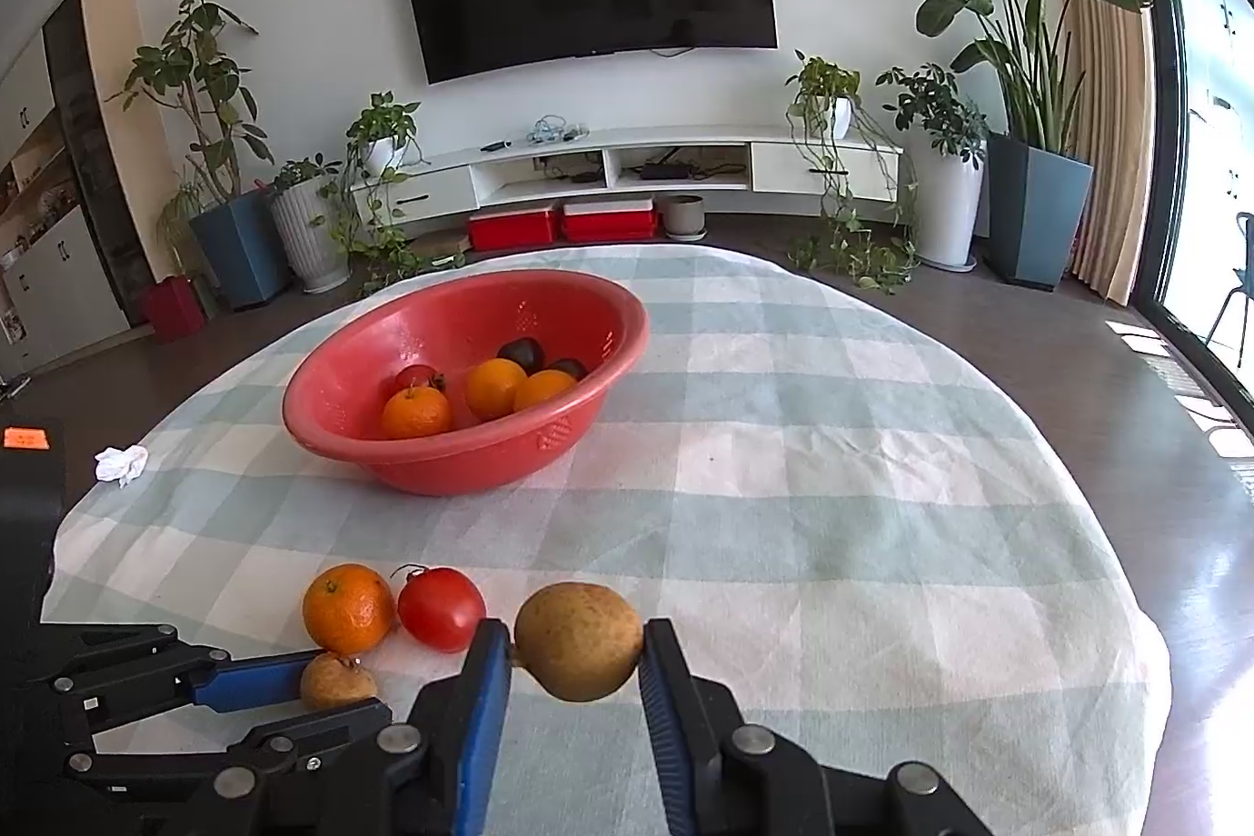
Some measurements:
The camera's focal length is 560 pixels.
Check whether the width of the larger tan fruit is under 60 millimetres. Yes or no?
yes

which one closer to camera, the larger tan fruit or the crumpled white tissue? Reply in plain English.
Of the two, the larger tan fruit and the crumpled white tissue, the one nearest the camera is the larger tan fruit.

